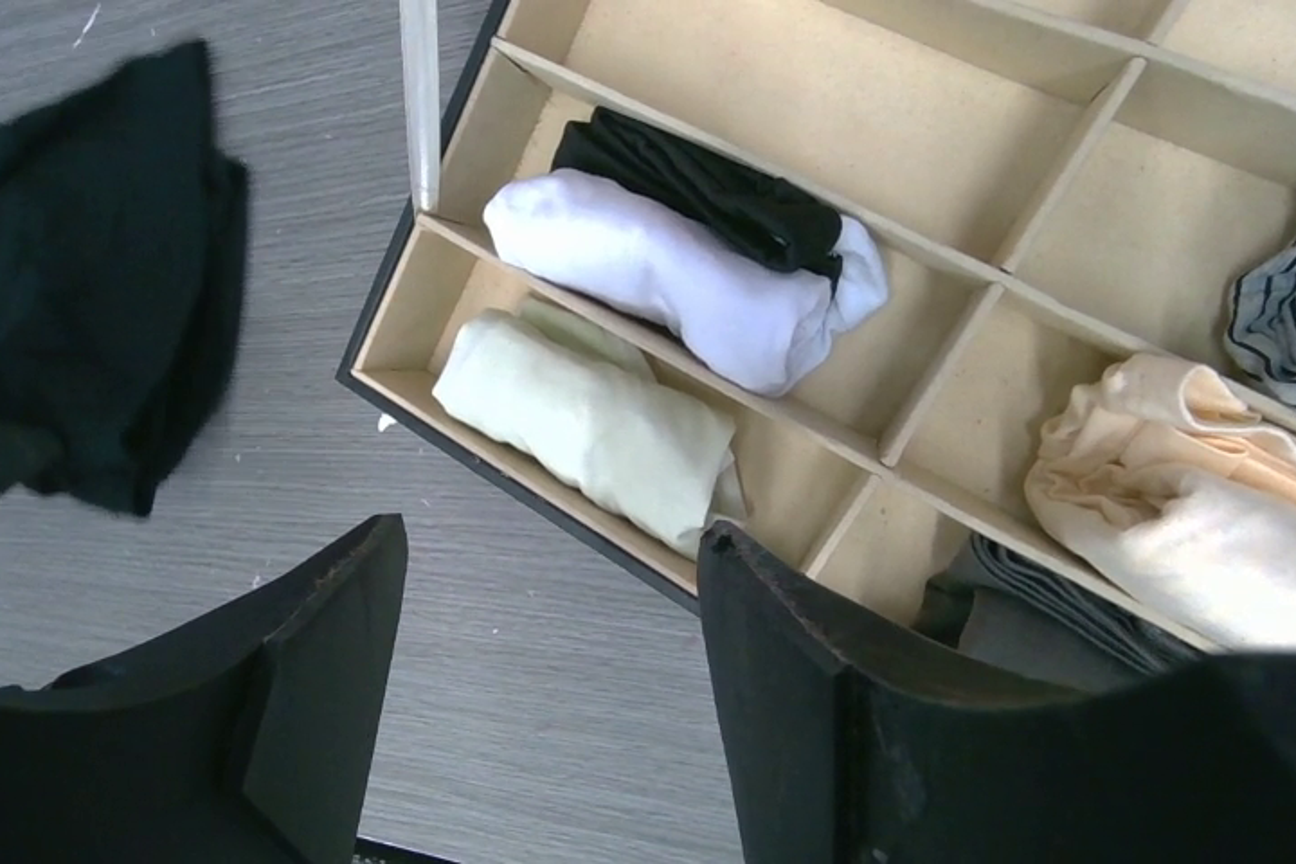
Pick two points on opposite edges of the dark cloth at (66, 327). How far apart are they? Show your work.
Physical size ~ 19.0 cm
Opposite edges: (51, 492), (89, 89)
Apparent size = sqrt((89 - 51)**2 + (492 - 89)**2) = 405 px
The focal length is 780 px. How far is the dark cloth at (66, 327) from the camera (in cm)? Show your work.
Distance from the camera = focal length * physical size / apparent size = 780 * 19.0 / 405 = 36.6 cm
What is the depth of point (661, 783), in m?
0.30
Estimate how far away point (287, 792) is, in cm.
8.7
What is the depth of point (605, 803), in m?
0.31
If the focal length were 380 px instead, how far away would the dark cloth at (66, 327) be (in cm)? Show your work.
Distance from the camera = focal length * physical size / apparent size = 380 * 19.0 / 405 = 17.8 cm
